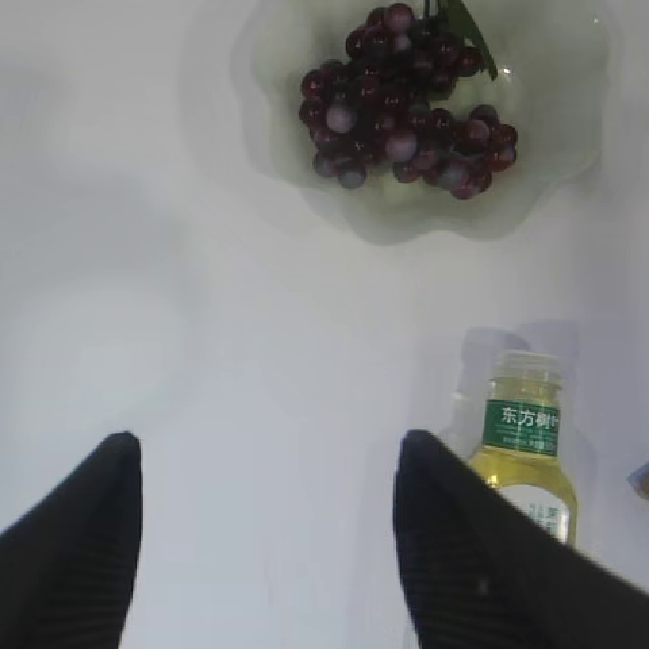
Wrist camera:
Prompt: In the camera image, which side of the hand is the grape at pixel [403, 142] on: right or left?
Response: right

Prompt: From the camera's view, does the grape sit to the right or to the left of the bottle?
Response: left

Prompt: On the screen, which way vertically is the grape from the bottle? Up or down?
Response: up

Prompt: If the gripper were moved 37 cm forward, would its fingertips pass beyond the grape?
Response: yes

